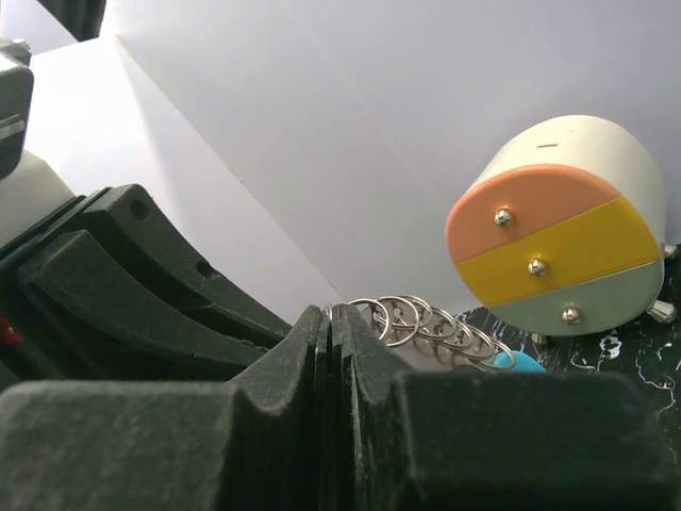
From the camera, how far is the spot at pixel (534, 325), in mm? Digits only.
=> 554
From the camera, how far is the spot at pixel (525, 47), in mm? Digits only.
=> 552
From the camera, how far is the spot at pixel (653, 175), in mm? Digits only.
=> 504
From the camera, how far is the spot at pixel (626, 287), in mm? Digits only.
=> 455
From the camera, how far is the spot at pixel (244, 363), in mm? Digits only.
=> 145
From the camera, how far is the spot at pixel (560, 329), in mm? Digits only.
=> 533
